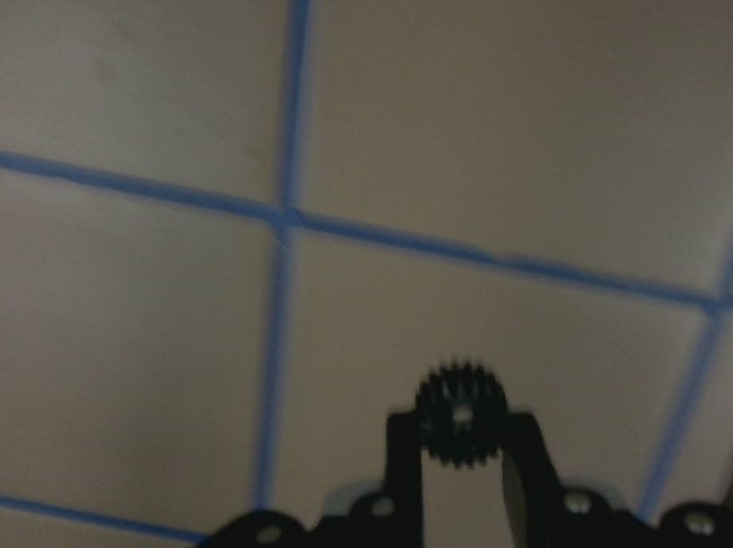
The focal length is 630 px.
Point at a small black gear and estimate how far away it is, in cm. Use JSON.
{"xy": [460, 401], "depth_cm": 15.3}
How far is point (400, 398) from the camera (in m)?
0.38
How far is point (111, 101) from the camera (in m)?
0.32
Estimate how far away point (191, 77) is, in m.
0.32
